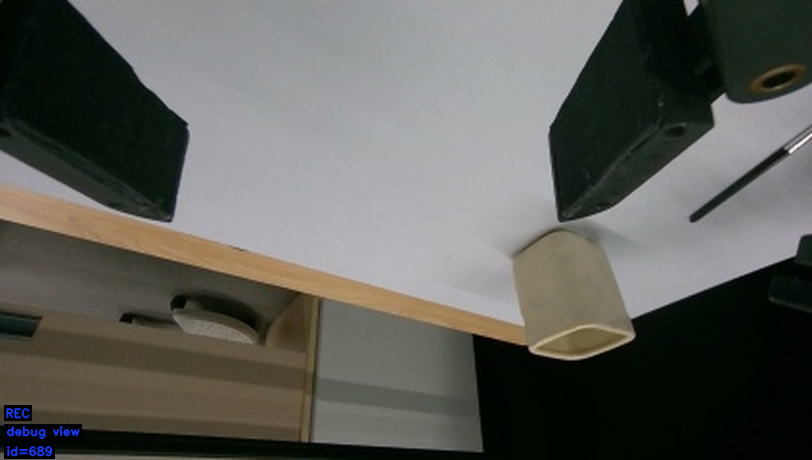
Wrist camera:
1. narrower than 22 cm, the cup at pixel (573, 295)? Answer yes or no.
Yes.
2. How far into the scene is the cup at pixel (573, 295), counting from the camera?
Approximately 37.5 cm.
